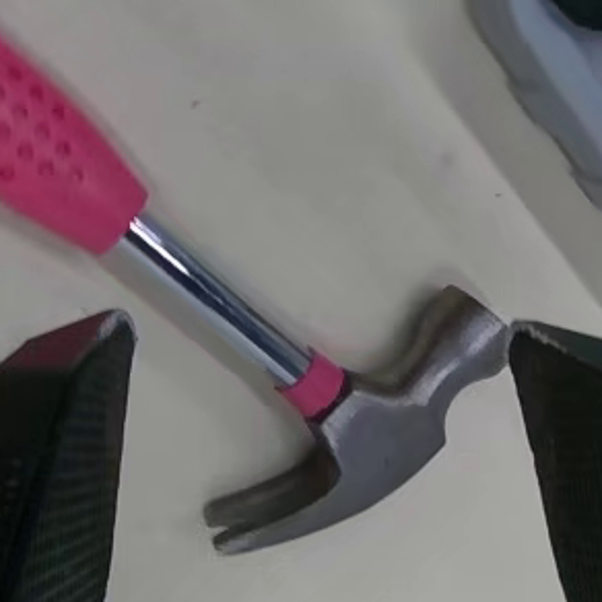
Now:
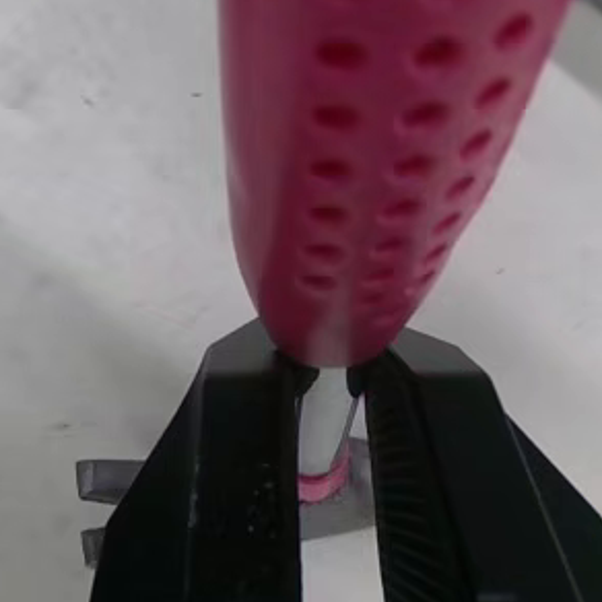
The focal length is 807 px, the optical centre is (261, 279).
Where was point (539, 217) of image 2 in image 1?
[238, 51]
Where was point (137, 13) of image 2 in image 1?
out of view
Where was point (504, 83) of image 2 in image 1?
on the gripper
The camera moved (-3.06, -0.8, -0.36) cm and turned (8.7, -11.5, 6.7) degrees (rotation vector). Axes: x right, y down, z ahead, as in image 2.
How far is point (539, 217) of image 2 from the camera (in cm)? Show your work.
Match in image 1: (238, 51)
Lens distortion: small
Corrected for the turn = (238, 51) rotated by (-8.7, 11.5, -6.7) degrees = (380, 172)
Shift in x = 380 - 539 = -159 px
Pixels from centre = 380 - 261 = 119 px
Depth = (focal length * move right - pixels from centre * move ahead) / shift = (807 * (-3.06) - 119 * (-0.36)) / (-159) = (-2469.42 - (-42.84)) / (-159) = -2426.58 / (-159) = 15.3 cm
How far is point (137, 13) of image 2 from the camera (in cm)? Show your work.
Match in image 1: out of view, so can't triangulate
Depth by eye ~ 14.5 cm
